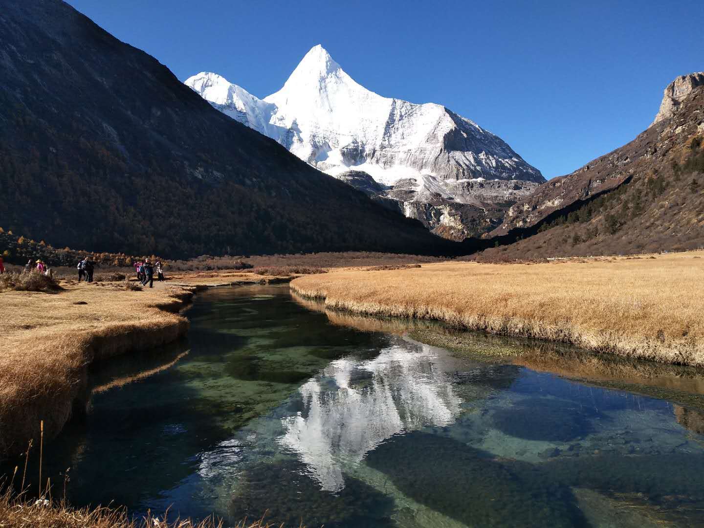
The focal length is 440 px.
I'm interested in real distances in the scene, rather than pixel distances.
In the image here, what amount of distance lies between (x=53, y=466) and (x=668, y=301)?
1144 inches

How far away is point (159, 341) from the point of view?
26594mm

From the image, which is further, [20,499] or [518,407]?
[518,407]

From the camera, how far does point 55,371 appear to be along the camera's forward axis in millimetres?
14250

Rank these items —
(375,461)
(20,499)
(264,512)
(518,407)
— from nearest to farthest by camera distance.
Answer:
(20,499), (264,512), (375,461), (518,407)

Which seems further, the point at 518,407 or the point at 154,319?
the point at 154,319

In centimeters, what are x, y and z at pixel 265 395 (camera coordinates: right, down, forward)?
(-361, 548, 1814)

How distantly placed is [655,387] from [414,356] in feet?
35.5

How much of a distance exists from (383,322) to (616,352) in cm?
1759

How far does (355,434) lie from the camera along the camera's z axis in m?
13.8

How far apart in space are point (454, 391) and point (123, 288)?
42413 millimetres

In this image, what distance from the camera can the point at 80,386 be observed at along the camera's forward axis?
16.4 m

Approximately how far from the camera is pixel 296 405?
16891 mm

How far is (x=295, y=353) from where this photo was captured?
85.0ft

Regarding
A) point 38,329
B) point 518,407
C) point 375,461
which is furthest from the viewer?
point 38,329

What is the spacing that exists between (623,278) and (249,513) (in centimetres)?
4293

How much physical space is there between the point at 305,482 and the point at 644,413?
11584mm

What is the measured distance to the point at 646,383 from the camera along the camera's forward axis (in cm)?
1747

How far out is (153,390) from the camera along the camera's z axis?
18.3m

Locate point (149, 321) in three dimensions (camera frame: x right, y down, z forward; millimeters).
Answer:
(-12494, 3542, 26875)

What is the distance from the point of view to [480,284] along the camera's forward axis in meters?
42.8

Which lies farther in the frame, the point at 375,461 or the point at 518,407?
the point at 518,407

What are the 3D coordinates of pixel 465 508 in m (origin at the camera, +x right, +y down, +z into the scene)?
(2.54, 5.47, 9.74)
